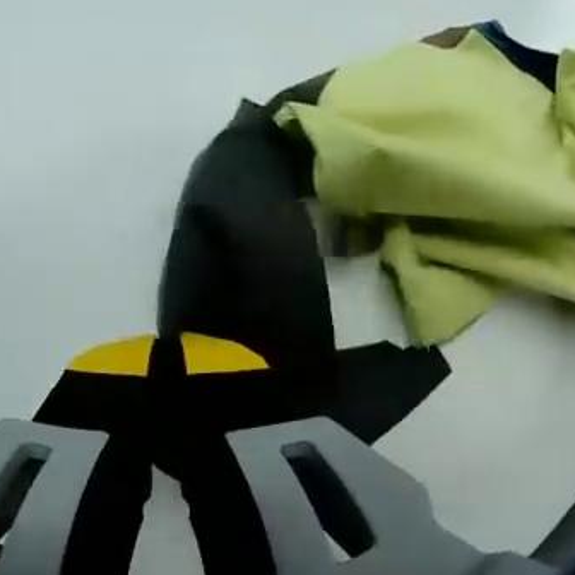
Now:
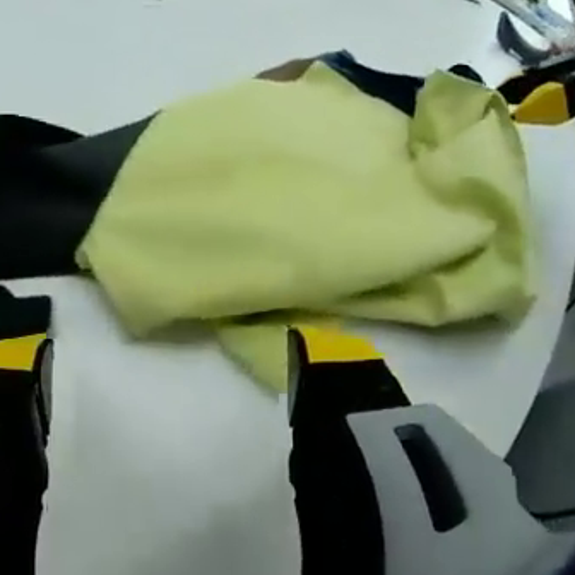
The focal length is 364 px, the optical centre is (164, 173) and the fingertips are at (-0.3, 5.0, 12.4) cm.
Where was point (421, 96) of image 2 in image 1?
[559, 71]
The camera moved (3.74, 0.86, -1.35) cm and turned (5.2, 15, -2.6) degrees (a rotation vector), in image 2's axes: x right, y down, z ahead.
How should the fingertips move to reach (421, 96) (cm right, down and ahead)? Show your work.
Same point in image 1: (559, 71)
Lens distortion: too large to triangulate
Estimated depth ≈ 23.8 cm
Right of the camera ≈ 21.0 cm
Down from the camera ≈ -6.3 cm
From the fingertips = (right, down, depth) - fingertips = (21.0, -6.3, 23.8) - (-0.3, 5.0, 12.4) = (21.3, -11.3, 11.4) cm
If I closed now, would that point be between the fingertips? no
